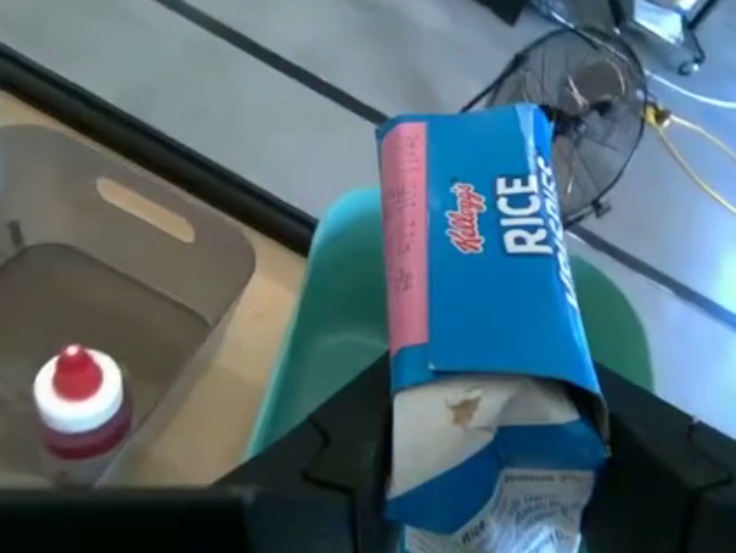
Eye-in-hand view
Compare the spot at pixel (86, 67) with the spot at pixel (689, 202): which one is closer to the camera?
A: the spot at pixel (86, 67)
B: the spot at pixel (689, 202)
A
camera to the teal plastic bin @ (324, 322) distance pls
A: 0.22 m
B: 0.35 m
B
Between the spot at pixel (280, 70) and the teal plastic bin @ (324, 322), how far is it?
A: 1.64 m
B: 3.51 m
A
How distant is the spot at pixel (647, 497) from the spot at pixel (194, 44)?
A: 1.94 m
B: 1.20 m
A
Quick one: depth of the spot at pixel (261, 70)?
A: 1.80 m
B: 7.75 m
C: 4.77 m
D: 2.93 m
A
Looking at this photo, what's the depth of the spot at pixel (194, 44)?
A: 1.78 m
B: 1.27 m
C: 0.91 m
A
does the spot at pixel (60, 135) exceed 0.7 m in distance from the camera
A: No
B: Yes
A
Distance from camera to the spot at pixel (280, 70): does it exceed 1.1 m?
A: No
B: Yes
B
